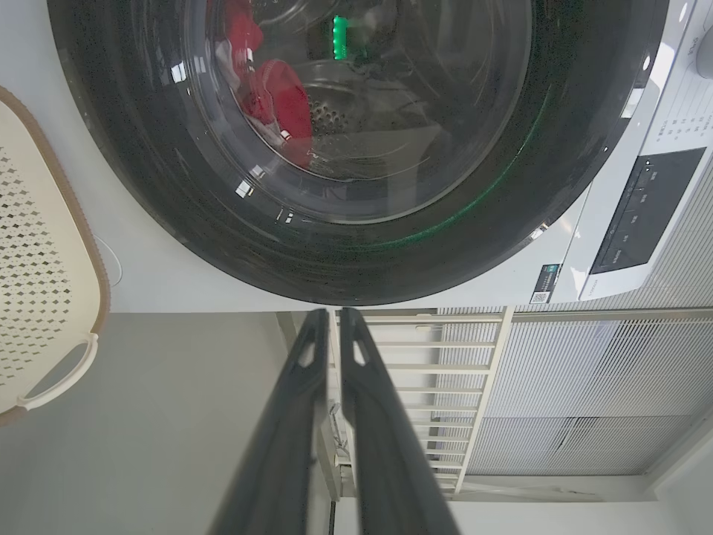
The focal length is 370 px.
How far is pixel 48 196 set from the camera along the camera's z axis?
1.216 feet

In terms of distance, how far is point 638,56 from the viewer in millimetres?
267

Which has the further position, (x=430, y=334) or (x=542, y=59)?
(x=430, y=334)

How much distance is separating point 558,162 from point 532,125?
4.1 cm

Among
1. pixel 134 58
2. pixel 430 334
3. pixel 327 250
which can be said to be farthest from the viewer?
pixel 430 334

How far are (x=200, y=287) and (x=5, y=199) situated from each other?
0.24 meters

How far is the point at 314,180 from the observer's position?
0.42 meters

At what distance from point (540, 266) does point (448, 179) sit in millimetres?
175

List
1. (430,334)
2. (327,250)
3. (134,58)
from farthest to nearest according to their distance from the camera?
(430,334) > (327,250) > (134,58)

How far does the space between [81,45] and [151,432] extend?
71.5 cm

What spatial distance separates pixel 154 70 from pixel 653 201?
1.720ft

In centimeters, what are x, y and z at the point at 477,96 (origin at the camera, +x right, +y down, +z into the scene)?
(11.6, -16.4, 34.6)

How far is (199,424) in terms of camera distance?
910 millimetres

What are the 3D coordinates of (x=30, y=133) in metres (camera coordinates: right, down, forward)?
(-0.335, -0.138, 0.333)

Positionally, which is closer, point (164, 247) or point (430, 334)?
point (164, 247)

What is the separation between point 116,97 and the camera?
0.30 m

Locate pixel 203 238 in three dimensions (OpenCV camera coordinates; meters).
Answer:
(-0.166, -0.030, 0.381)

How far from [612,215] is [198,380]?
935 millimetres

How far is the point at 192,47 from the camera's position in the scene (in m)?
0.33

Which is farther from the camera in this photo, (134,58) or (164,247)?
(164,247)

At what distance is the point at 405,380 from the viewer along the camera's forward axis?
1.98 meters

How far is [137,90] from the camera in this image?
0.30 m

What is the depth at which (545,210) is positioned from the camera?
1.149 feet
